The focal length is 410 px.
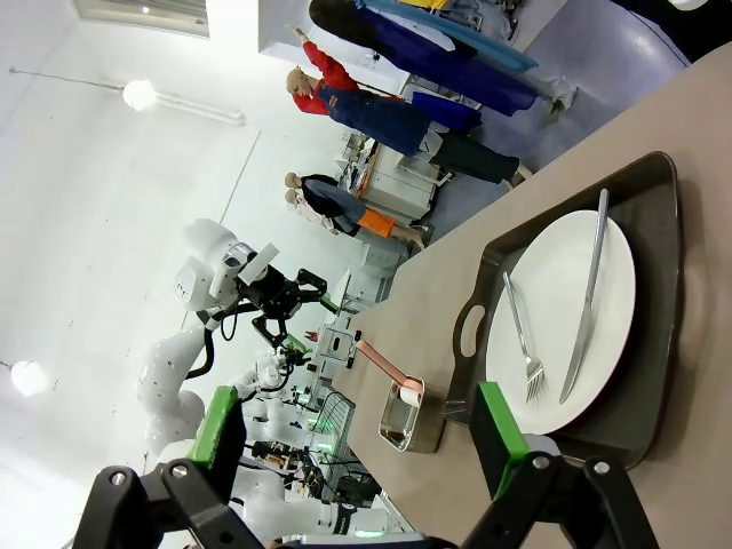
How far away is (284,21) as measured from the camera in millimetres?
3240

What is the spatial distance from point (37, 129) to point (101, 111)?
0.919 m

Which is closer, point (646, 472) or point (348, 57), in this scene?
point (646, 472)

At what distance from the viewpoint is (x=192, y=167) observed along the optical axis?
479.1 cm

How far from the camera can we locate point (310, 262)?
516.4 cm

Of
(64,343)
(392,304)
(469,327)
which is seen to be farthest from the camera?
(64,343)

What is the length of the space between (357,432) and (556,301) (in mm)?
836

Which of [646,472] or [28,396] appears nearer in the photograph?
[646,472]

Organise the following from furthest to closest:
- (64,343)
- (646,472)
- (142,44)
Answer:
(64,343)
(142,44)
(646,472)

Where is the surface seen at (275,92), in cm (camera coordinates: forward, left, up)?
(420.5, 100.9, 208.6)

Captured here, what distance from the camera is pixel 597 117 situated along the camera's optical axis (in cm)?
165.3

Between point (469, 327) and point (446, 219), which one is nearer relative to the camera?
point (469, 327)

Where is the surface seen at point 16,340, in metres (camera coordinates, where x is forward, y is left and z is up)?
(3.782, 4.287, -0.720)

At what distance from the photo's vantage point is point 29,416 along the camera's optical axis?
374.5 centimetres

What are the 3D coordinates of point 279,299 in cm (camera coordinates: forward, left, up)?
(70.4, 14.9, -3.0)

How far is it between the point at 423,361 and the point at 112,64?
554.8 centimetres

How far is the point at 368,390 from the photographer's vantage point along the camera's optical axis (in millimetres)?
1180

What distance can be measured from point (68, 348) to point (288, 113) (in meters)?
3.921

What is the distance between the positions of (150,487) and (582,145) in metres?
0.597

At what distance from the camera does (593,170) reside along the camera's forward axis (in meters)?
0.467

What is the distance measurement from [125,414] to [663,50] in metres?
5.871

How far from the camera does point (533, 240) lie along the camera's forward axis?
0.559 metres

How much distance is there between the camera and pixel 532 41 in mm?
2654
